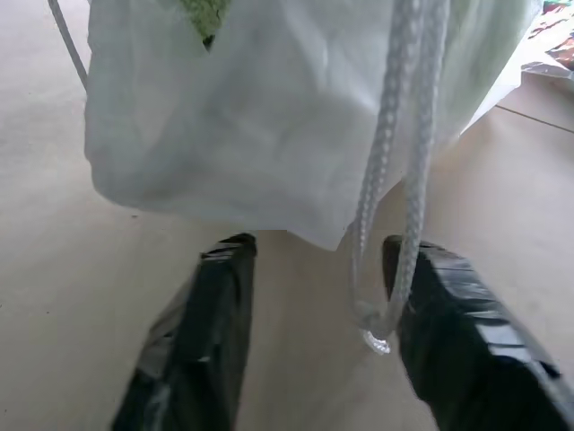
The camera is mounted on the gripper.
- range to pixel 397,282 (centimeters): 7
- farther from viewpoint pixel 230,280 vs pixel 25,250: pixel 25,250
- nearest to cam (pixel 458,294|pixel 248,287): pixel 458,294
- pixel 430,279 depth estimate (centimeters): 7
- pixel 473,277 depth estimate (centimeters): 7
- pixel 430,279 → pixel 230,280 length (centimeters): 4
